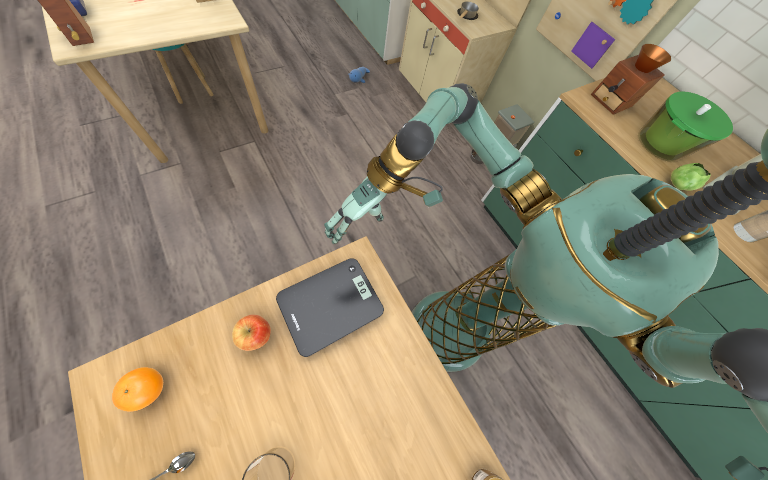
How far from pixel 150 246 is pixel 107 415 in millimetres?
1337

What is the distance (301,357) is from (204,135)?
197.0cm

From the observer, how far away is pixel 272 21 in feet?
8.67

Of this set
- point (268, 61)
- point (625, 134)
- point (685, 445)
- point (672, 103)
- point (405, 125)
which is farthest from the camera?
point (268, 61)

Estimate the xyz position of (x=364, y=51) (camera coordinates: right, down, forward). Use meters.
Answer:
(-0.176, -1.699, 2.616)

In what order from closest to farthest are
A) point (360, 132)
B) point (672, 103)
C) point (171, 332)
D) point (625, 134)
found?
1. point (171, 332)
2. point (672, 103)
3. point (625, 134)
4. point (360, 132)

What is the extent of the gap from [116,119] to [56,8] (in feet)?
3.24

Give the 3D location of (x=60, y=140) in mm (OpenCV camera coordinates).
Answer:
(-2062, -634, 1850)

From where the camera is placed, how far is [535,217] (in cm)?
56.5

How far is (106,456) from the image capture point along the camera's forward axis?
1.798ft

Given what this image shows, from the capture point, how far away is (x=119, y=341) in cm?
141.1

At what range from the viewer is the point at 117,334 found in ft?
4.67

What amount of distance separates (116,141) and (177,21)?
1.00 meters

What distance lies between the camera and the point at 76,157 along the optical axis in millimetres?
1812

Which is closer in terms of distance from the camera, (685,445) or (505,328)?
(505,328)

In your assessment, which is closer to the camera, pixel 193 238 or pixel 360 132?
pixel 193 238

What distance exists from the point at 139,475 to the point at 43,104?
2679 millimetres

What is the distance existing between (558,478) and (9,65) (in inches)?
168.42

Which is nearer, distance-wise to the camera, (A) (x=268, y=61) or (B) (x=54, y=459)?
(B) (x=54, y=459)

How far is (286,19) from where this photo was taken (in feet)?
8.80

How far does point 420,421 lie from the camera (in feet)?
2.08

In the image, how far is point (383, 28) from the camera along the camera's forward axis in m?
2.31

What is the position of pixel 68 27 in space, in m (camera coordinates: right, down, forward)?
(-1.282, -0.864, 1.180)
